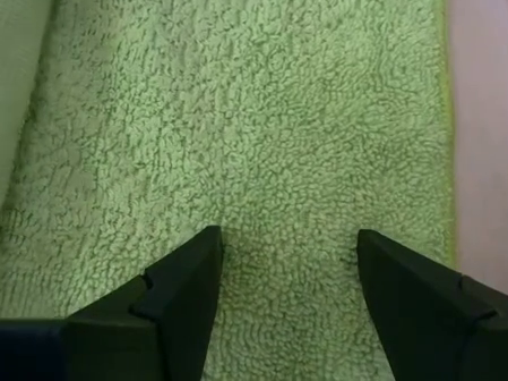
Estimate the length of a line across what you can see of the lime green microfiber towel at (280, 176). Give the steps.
True size ≈ 13.6 cm
Opposite edges: (13, 176), (449, 176)
Size in pixels = 449 − 13 = 436 px
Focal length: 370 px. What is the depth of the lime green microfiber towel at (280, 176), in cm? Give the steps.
Depth = focal length × true size / size in pixels = 370 × 13.6 / 436 = 11.5 cm
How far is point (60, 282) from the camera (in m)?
0.104
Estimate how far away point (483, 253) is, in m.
0.113
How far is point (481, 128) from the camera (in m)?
0.119
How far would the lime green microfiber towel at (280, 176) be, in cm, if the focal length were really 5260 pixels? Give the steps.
Depth = focal length × true size / size in pixels = 5260 × 13.6 / 436 = 164.1 cm
